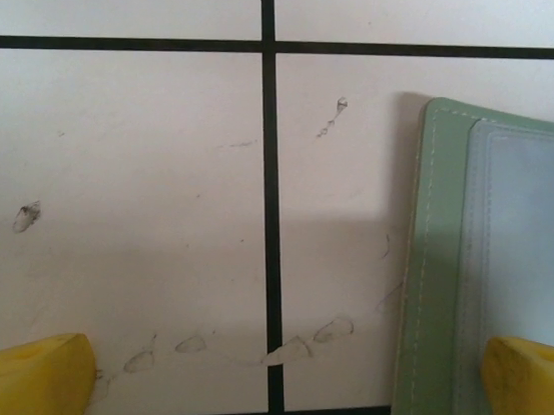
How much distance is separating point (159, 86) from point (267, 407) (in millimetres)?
89

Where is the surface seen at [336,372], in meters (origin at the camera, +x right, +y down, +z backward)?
(0.015, 0.042, -0.099)

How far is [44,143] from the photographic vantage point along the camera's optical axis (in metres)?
0.105

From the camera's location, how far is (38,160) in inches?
4.09

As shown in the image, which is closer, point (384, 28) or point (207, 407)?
point (207, 407)

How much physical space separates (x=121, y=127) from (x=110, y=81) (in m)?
0.014

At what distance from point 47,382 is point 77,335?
0.044 ft

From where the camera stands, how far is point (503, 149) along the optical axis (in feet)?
0.355

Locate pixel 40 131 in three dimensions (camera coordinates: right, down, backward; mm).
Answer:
(-63, -20, -105)

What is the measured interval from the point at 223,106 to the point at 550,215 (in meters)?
0.094

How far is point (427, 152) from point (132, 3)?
0.094 m

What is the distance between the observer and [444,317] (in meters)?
0.100

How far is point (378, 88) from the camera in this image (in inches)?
4.48

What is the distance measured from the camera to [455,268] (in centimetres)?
10.3

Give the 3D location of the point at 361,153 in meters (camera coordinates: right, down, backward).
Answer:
(0.023, -0.015, -0.110)

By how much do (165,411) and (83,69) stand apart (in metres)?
0.092

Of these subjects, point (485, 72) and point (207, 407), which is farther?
point (485, 72)

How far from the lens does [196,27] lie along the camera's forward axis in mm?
114

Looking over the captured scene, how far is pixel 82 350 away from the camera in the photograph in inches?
3.56

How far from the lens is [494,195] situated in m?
0.106
